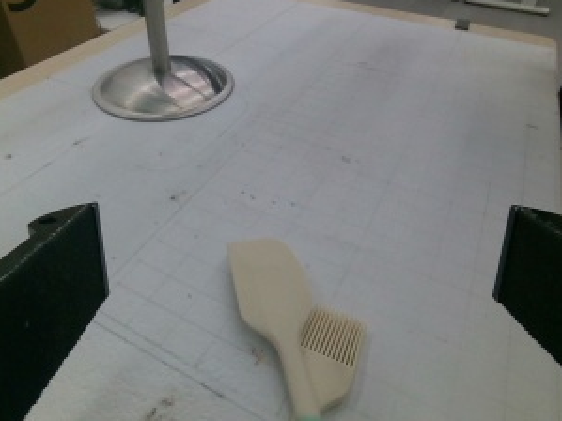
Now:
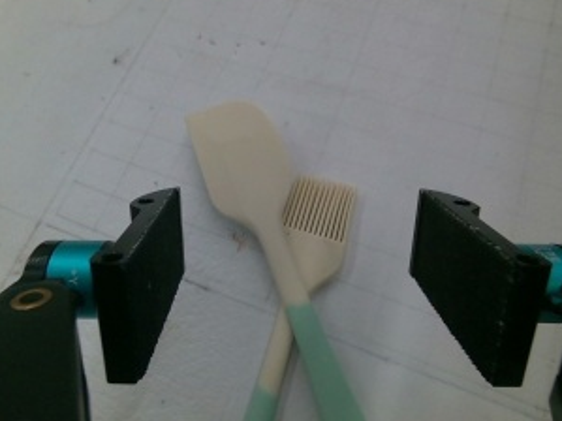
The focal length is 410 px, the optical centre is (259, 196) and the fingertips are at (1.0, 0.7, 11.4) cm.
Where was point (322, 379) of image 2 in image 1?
out of view
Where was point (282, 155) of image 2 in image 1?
[305, 284]
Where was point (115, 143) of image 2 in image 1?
[160, 258]
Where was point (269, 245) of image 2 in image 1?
[288, 358]
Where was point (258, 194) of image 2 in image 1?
[281, 314]
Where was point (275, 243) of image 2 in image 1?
[293, 357]
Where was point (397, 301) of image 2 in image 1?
out of view
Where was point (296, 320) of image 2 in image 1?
out of view
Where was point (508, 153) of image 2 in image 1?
[495, 316]
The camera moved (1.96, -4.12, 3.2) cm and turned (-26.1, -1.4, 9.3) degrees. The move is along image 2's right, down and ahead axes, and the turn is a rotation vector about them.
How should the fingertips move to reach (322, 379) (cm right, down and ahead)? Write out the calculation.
In image 1: out of view, so can't triangulate
Depth by eye ≈ 16.7 cm
Right of the camera = (x - centre x) · depth / focal length = (322 - 259) · 16.7 / 410 = 2.6 cm
Down from the camera = (y - centre y) · depth / focal length = (379 - 196) · 16.7 / 410 = 7.5 cm
Offset = (right, down, depth) - fingertips = (2.6, 7.5, 16.7) - (1.0, 0.7, 11.4) = (1.6, 6.8, 5.3) cm
Between the fingers? no
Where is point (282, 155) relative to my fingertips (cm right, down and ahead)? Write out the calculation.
In image 1: (305, 284)
Lens distortion: small
Corrected for the turn = (305, 284) rotated by (26.1, 1.4, -9.3) degrees = (314, 85)
Parallax in y = 85 - 155 = -70 px
Pixels from centre = 85 - 196 = -111 px
Depth = (focal length · move down - pixels from centre · move ahead) / parallax = (410 · (-4.12) - (-111) · 3.2) / (-70) = (-1689.2 - (-355.2)) / (-70) = -1334 / (-70) = 19.1 cm
Right of the camera = (x - centre x) · depth / focal length = (282 - 259) · 19.1 / 410 = 1.1 cm
Down from the camera = (y - centre y) · depth / focal length = (155 - 196) · 19.1 / 410 = -1.9 cm
Offset = (right, down, depth) - fingertips = (1.1, -1.9, 19.1) - (1.0, 0.7, 11.4) = (0.1, -2.6, 7.7) cm
Between the fingers? no
